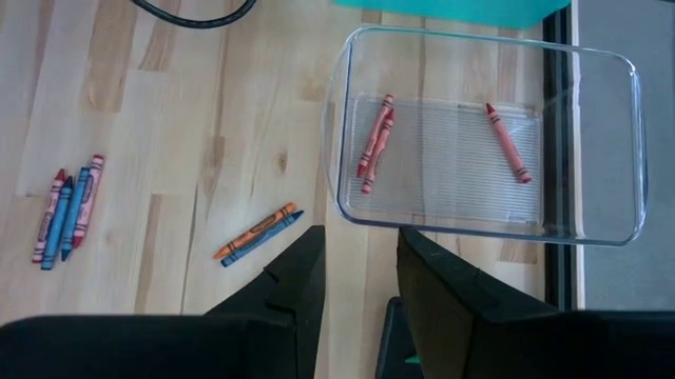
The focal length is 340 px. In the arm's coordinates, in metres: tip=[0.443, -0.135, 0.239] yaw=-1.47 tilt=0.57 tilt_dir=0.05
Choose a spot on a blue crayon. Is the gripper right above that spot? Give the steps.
Blue crayon: pixel (66, 190)
Going straight down, the gripper lands at: (337, 256)
Offset right in the image ~ -0.264 m
Offset up in the image ~ 0.062 m
Image right, in the arm's axes = (cos(yaw), sin(yaw)) = (cos(-1.47), sin(-1.47)) = (0.101, -0.995)
Image up, in the arm's axes = (-sin(yaw), cos(yaw)) = (0.995, 0.101)
Move = offset right * image right + offset up * image up = -0.264 * (0.101, -0.995) + 0.062 * (0.995, 0.101) = (0.035, 0.269) m
Goal = tip + move = (0.443, -0.135) + (0.035, 0.269) = (0.478, 0.134) m
Length of the move = sqrt(0.035**2 + 0.269**2) = 0.271 m
Lined up (within 0.02 m)? 0.271 >= 0.02, so no
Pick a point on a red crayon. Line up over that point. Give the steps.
Red crayon: pixel (523, 177)
Going straight down, the gripper lands at: (337, 256)
Offset right in the image ~ 0.195 m
Offset up in the image ~ 0.082 m
Image right, in the arm's axes = (cos(yaw), sin(yaw)) = (cos(-1.47), sin(-1.47)) = (0.101, -0.995)
Image up, in the arm's axes = (-sin(yaw), cos(yaw)) = (0.995, 0.101)
Move = offset right * image right + offset up * image up = 0.195 * (0.101, -0.995) + 0.082 * (0.995, 0.101) = (0.101, -0.186) m
Goal = tip + move = (0.443, -0.135) + (0.101, -0.186) = (0.544, -0.321) m
Length of the move = sqrt(0.101**2 + (-0.186)**2) = 0.212 m
Lined up before the move (within 0.02 m)? 0.212 >= 0.02, so no
